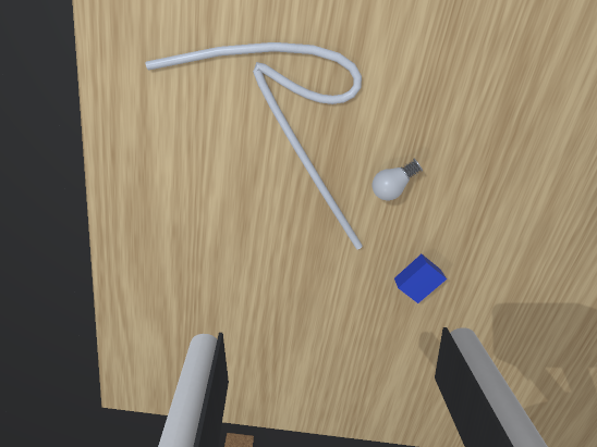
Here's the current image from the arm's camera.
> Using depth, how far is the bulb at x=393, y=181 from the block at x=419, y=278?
The vector from the bulb at x=393, y=181 to the block at x=419, y=278 has a length of 10.9 cm.
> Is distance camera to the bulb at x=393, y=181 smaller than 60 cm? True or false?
true
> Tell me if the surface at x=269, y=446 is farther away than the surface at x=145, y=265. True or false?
true
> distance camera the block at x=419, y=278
From where the picture was taken, the block at x=419, y=278 is about 40.9 cm away.
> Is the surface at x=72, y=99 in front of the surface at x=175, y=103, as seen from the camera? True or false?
false
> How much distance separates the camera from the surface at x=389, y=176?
Relative to the camera, the surface at x=389, y=176 sits at a depth of 36.1 cm.
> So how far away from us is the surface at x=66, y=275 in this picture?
From the look of it, the surface at x=66, y=275 is 141.3 cm from the camera.
